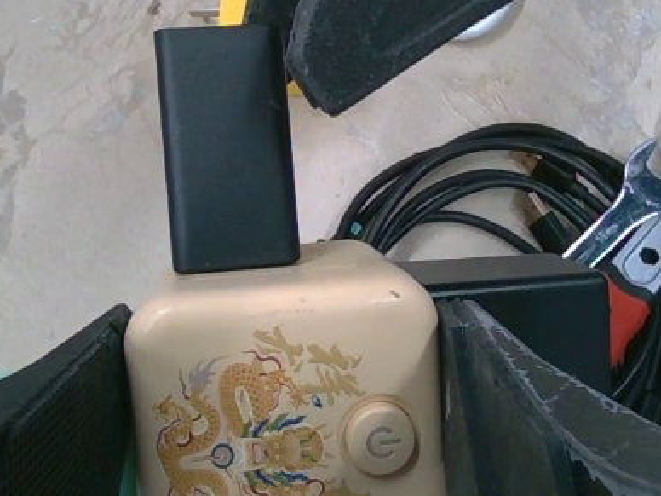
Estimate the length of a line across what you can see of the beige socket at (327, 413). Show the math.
Real size ≈ 5.2 cm
Edge pixels: (135, 431), (438, 404)
Apparent size = √((438 - 135)² + (431 - 404)²) = 304 px
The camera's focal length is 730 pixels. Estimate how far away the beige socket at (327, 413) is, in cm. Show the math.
Distance = focal length × real size / apparent size = 730 × 5.2 / 304 = 12.5 cm
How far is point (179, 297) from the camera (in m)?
0.127
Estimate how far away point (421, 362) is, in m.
0.127
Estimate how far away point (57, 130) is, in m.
0.392
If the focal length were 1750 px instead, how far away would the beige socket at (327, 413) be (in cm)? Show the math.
Distance = focal length × real size / apparent size = 1750 × 5.2 / 304 = 29.9 cm
